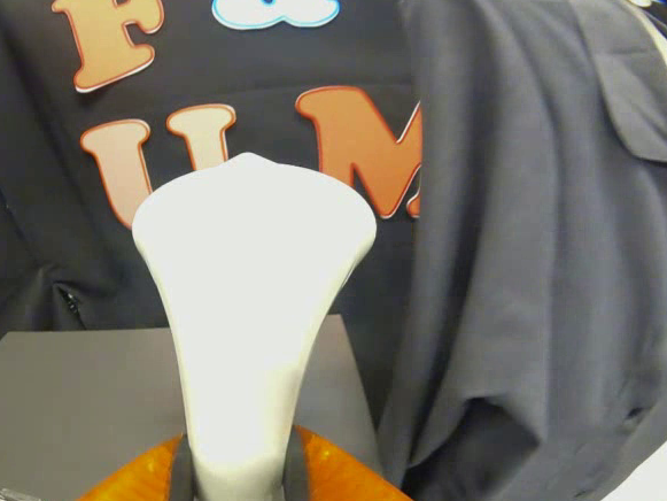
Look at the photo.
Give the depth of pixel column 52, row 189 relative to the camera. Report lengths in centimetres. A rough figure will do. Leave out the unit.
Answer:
72
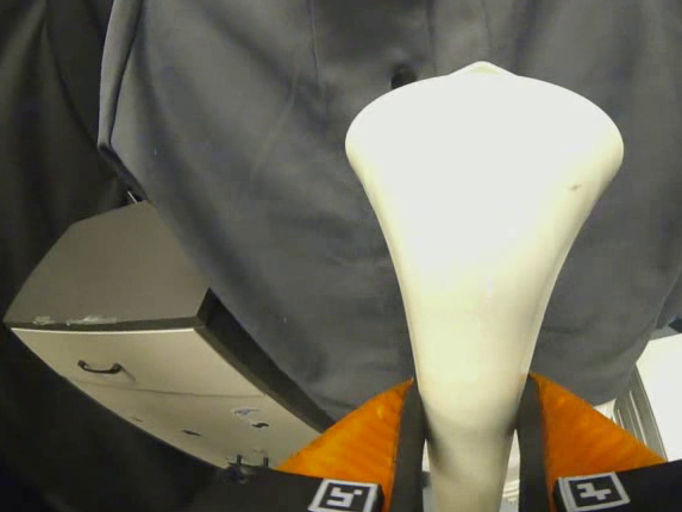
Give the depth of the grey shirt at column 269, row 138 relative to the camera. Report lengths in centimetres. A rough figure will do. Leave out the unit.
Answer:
24
